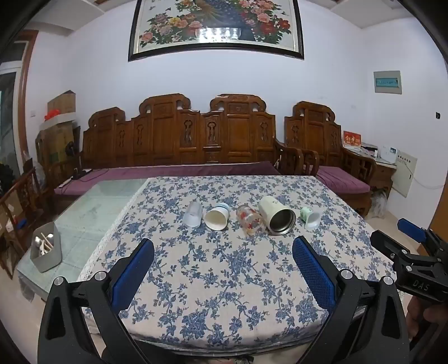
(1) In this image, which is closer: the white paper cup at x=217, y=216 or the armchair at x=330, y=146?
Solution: Pretty sure it's the white paper cup.
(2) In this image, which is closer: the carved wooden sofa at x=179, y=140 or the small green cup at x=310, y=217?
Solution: Pretty sure it's the small green cup.
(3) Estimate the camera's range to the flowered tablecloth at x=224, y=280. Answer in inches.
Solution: It's 14.0 inches away.
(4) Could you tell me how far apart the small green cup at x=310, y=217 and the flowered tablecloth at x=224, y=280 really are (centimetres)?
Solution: I'd say 34.6 centimetres.
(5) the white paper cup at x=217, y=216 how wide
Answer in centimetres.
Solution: That'd be about 8.7 centimetres.
